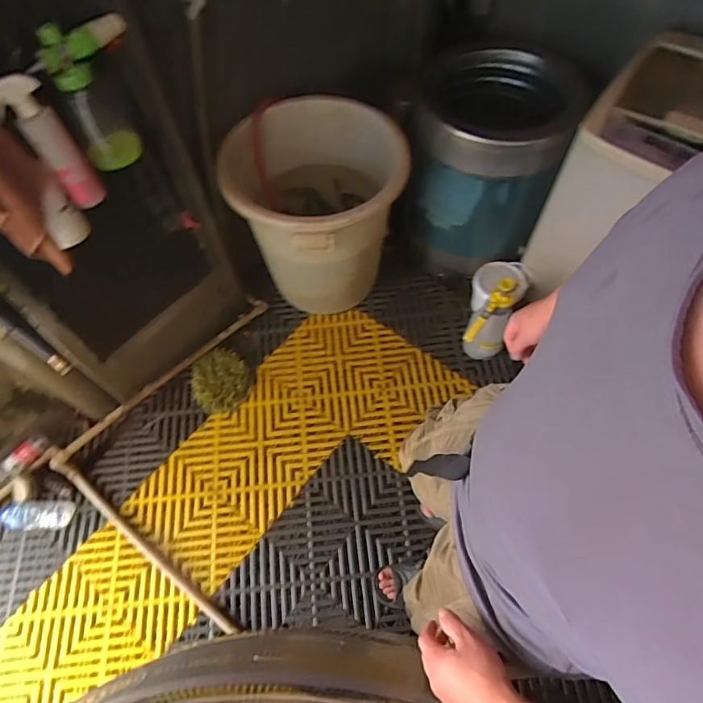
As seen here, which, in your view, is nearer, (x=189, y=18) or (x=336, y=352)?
(x=189, y=18)

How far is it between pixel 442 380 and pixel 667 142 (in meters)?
0.89

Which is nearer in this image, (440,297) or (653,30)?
(653,30)

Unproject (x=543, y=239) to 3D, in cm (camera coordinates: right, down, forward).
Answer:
(57.9, -33.6, 144.8)

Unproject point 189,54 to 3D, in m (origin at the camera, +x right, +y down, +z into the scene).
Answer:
(-0.455, -0.832, 1.346)

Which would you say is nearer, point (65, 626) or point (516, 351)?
point (516, 351)

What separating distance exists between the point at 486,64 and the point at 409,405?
114.7 centimetres

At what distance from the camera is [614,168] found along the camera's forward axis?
113.8cm

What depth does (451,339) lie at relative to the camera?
169.8 centimetres

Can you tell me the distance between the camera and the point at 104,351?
139.6 centimetres

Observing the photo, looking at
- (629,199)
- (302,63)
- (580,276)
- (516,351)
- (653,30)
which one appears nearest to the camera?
(580,276)

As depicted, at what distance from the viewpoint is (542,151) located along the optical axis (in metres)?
1.32

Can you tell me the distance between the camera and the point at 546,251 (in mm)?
1448

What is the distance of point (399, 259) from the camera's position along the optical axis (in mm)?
2145

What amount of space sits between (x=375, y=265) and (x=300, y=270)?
27.0 cm

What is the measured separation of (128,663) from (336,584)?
57.2 centimetres

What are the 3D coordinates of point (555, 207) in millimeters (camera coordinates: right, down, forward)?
(572, -404, 1349)

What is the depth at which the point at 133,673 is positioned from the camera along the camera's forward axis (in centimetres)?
65.8

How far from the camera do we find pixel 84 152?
929 millimetres

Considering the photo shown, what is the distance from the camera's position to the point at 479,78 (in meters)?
1.64

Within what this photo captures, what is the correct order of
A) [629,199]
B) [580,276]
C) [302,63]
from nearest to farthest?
[580,276] < [629,199] < [302,63]

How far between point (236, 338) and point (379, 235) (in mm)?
630

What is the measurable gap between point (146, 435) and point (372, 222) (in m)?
0.99
